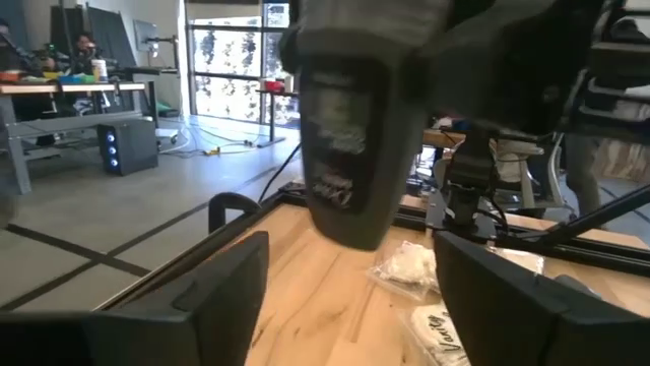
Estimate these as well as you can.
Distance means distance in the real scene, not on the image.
Quick check: how far is point (479, 338) from point (81, 23)?

Approximately 177.9 in

Need depth of point (400, 98) from the camera.

Approximately 3.6 in

In terms of distance from the camera, by what margin does point (573, 245) exceed point (479, 338)?

Approximately 19.6 in

